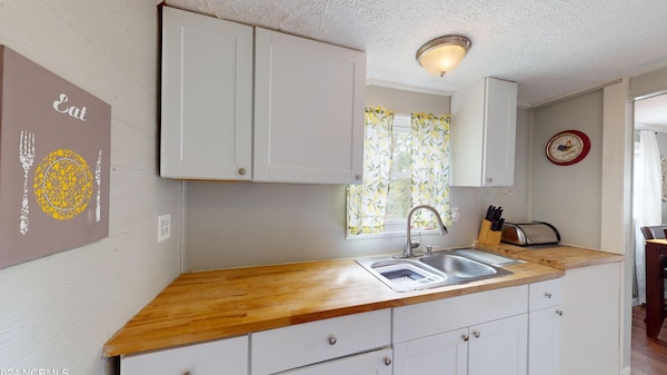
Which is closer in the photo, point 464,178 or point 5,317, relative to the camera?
point 5,317

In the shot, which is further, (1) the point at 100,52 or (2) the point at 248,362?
(2) the point at 248,362

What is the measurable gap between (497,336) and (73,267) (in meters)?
1.74

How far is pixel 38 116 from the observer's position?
533mm

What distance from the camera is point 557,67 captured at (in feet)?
5.06

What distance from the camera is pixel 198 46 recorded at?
3.72ft

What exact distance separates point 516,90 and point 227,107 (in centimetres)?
191

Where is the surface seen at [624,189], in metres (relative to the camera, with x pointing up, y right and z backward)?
(-0.02, 1.99, -1.65)

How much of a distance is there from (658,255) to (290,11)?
12.4ft

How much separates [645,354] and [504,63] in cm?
264

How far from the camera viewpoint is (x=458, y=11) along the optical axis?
3.56ft

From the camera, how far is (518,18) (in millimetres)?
1112

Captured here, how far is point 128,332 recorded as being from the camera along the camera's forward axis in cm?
82

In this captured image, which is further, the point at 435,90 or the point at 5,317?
the point at 435,90

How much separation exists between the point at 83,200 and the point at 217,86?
0.70 metres

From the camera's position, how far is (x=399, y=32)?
1.24m

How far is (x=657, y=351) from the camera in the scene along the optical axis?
1991mm

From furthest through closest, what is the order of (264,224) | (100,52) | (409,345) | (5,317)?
(264,224) → (409,345) → (100,52) → (5,317)

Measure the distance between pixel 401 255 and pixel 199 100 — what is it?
59.5 inches

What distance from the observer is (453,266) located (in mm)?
1735

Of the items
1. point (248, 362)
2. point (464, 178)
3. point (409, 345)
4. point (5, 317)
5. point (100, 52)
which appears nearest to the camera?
point (5, 317)

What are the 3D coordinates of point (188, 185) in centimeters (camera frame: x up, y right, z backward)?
(1, -80, -141)

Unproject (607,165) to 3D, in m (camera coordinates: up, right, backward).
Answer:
(0.16, 1.96, -1.73)
